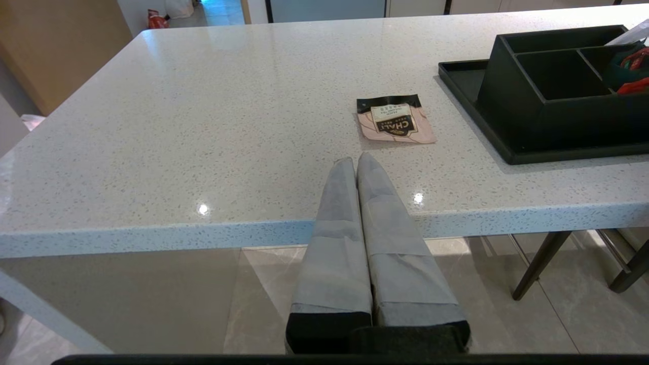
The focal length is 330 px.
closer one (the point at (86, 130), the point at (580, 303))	point at (86, 130)
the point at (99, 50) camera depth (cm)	148.9
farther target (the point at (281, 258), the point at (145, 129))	point at (281, 258)
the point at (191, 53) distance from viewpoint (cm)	60.5
